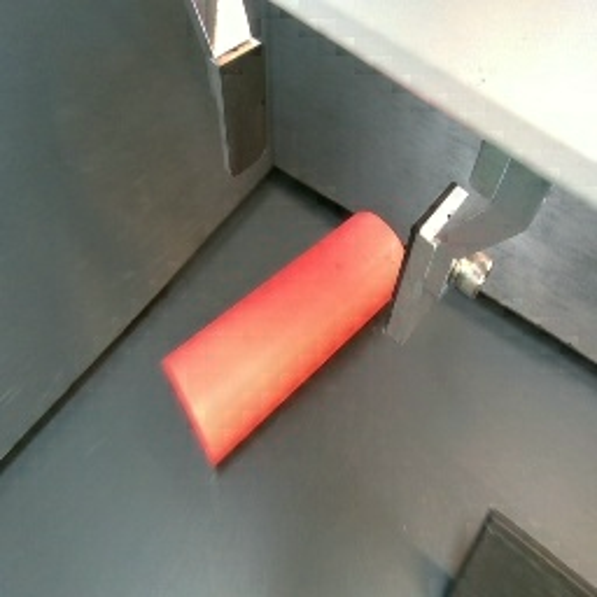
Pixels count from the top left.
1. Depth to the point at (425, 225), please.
11.4 cm
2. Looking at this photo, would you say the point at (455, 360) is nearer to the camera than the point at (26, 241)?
nope
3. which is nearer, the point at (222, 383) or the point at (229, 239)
the point at (222, 383)
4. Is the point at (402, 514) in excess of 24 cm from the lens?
nope
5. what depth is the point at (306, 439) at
20.6 cm
